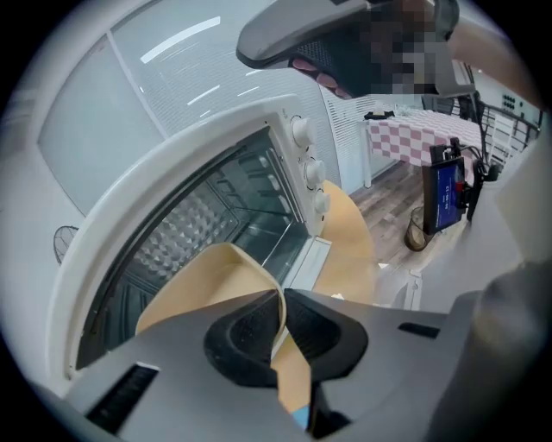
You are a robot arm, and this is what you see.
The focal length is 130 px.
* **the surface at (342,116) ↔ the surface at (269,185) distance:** 117 centimetres.
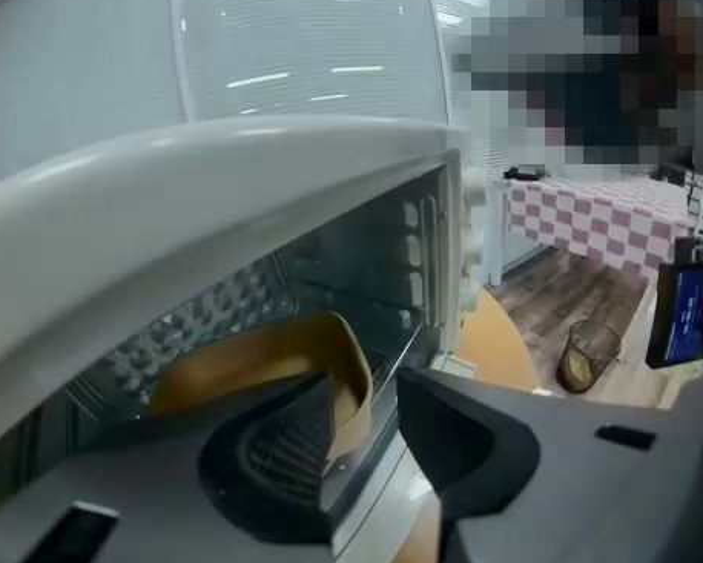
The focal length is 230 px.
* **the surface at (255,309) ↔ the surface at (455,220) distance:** 29 centimetres.
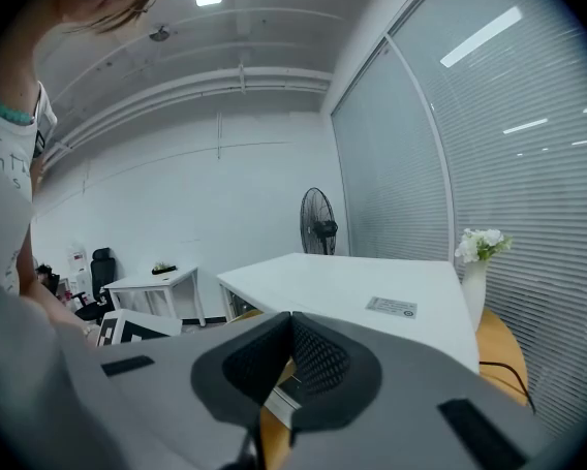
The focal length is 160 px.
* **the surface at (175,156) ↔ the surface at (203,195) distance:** 67 centimetres.
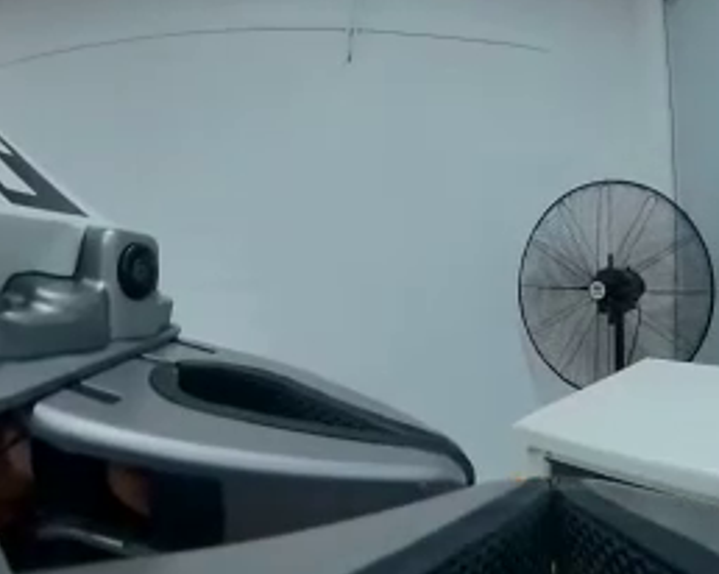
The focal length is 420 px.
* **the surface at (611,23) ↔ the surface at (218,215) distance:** 196 centimetres.
